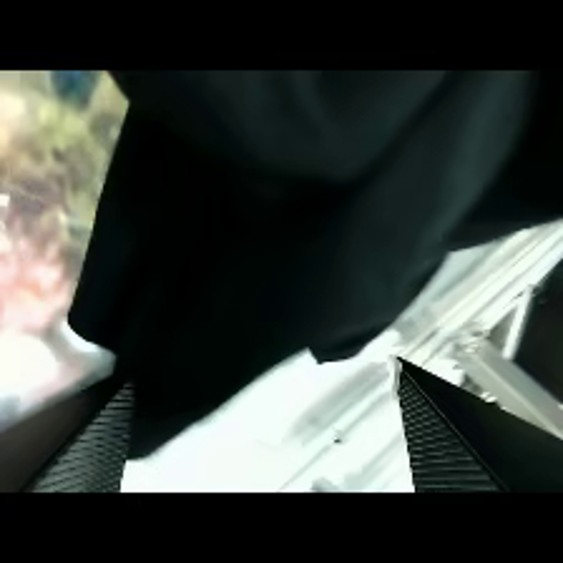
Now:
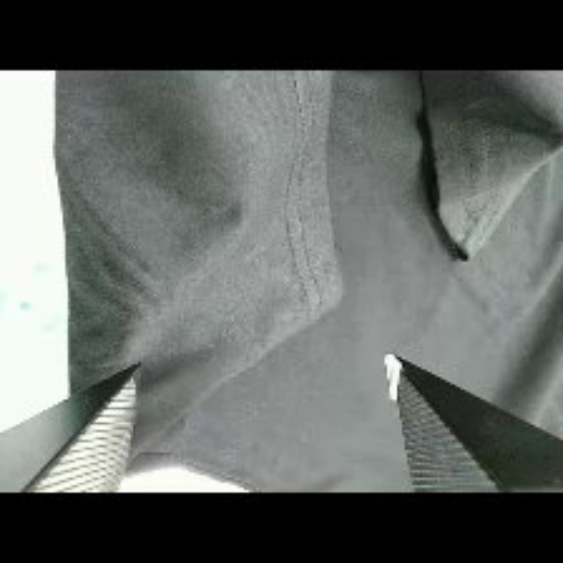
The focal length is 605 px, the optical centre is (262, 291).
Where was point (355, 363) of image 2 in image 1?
out of view
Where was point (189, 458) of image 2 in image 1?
out of view
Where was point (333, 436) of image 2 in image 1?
out of view
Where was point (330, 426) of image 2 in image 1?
out of view
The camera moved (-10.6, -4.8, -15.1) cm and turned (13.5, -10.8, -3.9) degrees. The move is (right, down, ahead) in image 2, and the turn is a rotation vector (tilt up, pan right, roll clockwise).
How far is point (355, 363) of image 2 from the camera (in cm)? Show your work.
Same point in image 1: out of view, so can't triangulate
Depth by eye ~ 28.3 cm
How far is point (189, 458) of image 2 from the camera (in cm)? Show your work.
Same point in image 1: out of view, so can't triangulate
Depth by eye ~ 24.5 cm
